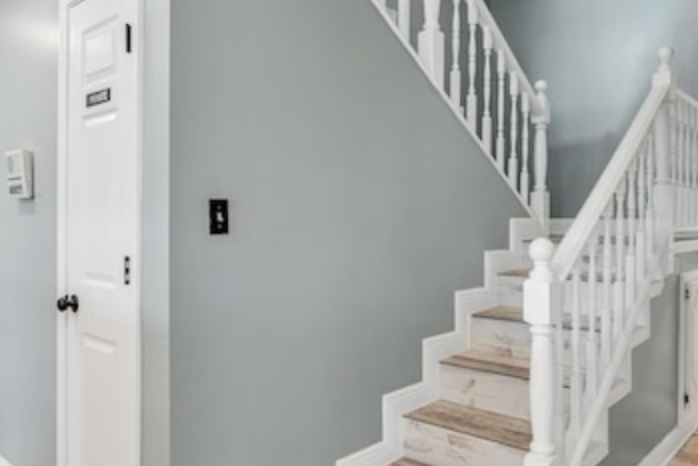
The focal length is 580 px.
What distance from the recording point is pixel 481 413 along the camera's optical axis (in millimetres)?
2510

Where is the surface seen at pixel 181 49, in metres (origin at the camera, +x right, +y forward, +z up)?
(-0.51, 1.80, 0.56)

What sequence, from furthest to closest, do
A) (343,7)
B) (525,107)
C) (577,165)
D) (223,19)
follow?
(577,165) > (525,107) > (343,7) > (223,19)

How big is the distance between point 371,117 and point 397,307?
813mm

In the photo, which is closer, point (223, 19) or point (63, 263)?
point (223, 19)

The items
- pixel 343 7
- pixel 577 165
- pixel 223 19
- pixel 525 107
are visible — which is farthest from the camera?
pixel 577 165

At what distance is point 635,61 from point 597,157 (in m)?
0.74

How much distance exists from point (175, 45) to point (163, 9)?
12cm

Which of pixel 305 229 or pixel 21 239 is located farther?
pixel 21 239

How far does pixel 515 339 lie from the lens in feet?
8.98

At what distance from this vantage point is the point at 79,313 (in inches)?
87.8

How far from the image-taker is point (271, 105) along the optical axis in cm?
204

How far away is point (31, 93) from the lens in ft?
8.54

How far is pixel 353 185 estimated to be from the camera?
91.3 inches

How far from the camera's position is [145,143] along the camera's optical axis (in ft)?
6.11

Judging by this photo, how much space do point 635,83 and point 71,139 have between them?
373cm

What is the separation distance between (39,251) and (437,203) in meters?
1.75

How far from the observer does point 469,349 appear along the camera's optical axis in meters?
2.89

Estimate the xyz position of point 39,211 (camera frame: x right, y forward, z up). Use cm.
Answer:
(-130, 254, 9)

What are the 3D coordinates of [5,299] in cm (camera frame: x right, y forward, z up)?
(-160, 282, -31)

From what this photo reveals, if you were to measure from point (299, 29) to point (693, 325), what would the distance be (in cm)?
272

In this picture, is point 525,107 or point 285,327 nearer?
point 285,327

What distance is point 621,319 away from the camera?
2274 mm
